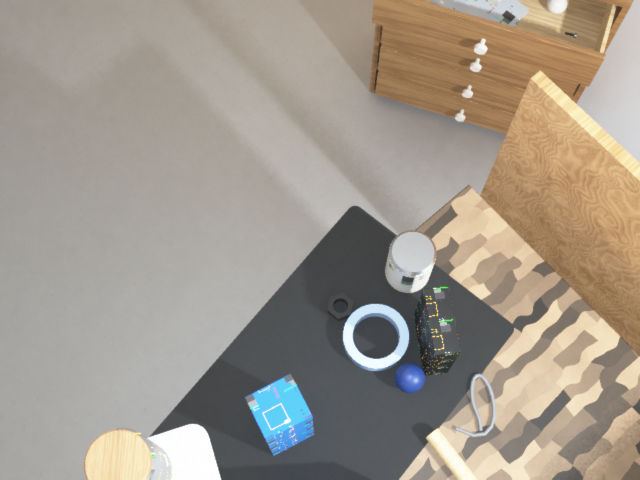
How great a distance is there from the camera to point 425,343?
4.657ft

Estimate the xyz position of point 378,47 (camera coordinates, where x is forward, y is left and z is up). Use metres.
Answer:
(2.335, -0.147, 0.485)

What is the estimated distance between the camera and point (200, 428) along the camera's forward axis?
1240 millimetres

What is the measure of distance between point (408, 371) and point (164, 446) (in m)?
0.41

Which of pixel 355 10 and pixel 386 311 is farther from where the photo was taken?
pixel 355 10

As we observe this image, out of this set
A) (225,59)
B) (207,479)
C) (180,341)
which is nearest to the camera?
(207,479)

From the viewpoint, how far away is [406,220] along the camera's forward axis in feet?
8.01

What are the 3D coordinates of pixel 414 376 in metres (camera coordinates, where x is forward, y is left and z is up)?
(1.440, -0.147, -0.212)

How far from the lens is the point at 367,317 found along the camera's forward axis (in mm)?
1518

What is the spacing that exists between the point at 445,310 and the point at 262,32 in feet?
4.88

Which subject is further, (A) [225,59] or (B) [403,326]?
(A) [225,59]

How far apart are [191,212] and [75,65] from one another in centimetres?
55.9

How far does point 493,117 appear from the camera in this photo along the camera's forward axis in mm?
2444

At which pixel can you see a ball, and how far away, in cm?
(409,378), 143.9 cm

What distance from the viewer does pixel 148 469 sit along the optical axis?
42.34 inches

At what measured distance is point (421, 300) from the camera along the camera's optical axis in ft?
4.60

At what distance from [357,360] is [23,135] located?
1.45 meters

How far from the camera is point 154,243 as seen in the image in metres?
2.42
